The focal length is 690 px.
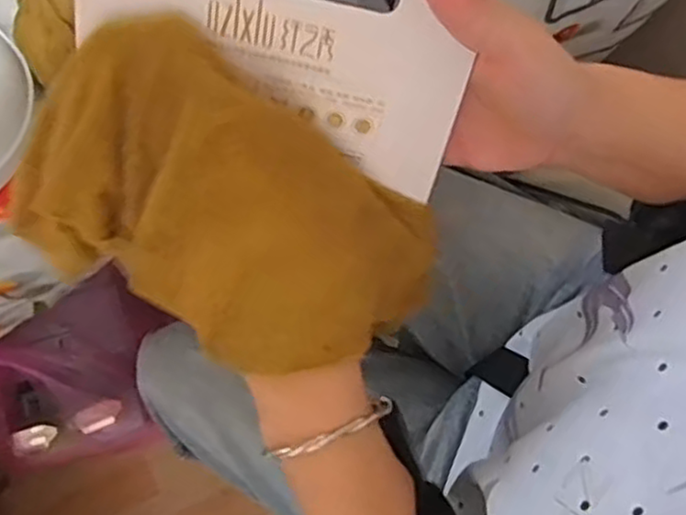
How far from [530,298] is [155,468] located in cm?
79.0

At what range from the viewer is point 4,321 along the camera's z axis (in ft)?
2.21

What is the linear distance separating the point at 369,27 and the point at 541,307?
0.38 m

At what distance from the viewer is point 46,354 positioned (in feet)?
2.83

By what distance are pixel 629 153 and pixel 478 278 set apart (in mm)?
281

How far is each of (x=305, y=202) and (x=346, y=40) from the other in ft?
0.22

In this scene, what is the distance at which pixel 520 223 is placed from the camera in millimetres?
617

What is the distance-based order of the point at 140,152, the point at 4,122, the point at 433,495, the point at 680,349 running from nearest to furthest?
the point at 680,349 < the point at 140,152 < the point at 433,495 < the point at 4,122

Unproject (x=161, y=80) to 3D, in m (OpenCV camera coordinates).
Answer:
(-0.072, -0.071, 0.272)

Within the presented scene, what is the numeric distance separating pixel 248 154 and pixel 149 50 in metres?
0.06

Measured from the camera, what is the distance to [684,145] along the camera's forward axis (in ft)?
1.06

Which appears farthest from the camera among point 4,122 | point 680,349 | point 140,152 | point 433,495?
point 4,122

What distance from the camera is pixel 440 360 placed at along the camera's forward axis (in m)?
0.66

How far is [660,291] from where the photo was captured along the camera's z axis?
29.7 centimetres

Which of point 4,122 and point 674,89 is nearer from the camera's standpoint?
point 674,89

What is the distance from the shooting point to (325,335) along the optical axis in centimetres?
29.8

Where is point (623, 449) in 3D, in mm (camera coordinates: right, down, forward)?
(106, 71, 260)

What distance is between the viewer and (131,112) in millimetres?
285

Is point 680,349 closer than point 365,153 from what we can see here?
Yes

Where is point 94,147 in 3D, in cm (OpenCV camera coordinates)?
(-10.6, -4.8, 29.4)

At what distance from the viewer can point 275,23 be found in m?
0.27

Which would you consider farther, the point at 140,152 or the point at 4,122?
the point at 4,122

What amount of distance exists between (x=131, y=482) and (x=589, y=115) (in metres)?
1.04
